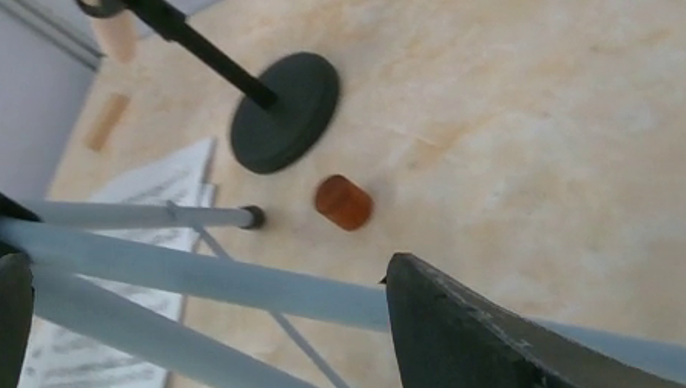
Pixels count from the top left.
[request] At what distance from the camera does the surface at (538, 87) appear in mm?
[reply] 420 mm
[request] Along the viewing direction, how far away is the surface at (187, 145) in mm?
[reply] 642 mm
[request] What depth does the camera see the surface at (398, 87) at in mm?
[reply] 496 mm
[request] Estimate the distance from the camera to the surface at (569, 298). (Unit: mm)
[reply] 351 mm
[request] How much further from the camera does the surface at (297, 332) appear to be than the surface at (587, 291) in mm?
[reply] 95 mm
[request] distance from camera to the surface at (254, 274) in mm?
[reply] 204 mm
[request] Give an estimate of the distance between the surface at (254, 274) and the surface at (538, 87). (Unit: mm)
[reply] 274 mm
